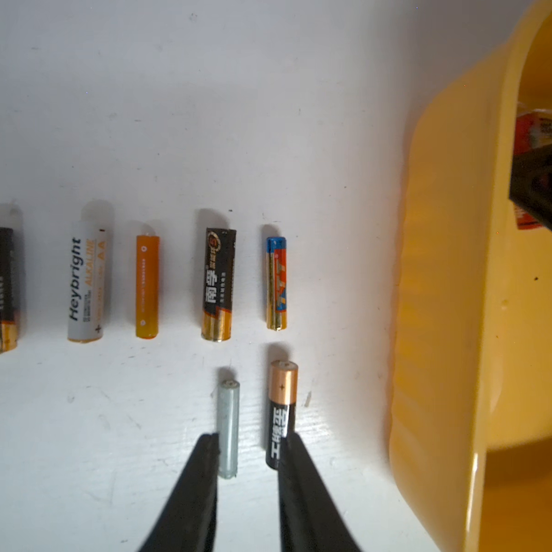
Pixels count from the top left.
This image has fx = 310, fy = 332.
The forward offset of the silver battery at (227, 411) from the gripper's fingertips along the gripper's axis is 4.3 cm.
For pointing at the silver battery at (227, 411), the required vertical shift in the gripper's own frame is down.
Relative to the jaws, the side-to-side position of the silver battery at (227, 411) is 1.2 cm to the left.
